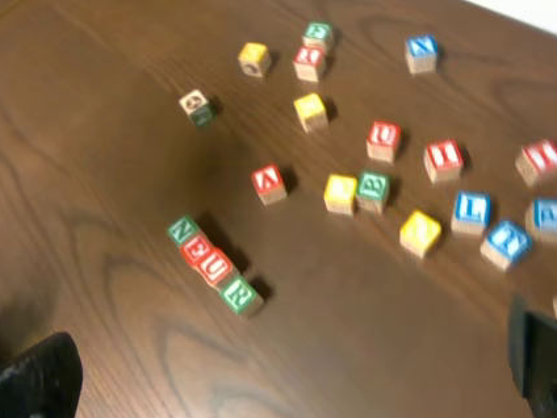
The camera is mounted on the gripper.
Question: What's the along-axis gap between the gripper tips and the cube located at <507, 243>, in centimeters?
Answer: approximately 26.8cm

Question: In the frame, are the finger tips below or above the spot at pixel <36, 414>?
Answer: above

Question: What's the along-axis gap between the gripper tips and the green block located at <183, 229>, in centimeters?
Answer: approximately 34.5cm

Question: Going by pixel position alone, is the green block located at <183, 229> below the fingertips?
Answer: no

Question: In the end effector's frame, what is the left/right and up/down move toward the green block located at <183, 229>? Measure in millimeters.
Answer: 117mm to the left, then 151mm down

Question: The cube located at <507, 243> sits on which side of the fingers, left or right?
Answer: right

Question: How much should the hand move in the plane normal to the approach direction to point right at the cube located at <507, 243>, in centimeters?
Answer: 20.1cm to the right, then 12.4cm down

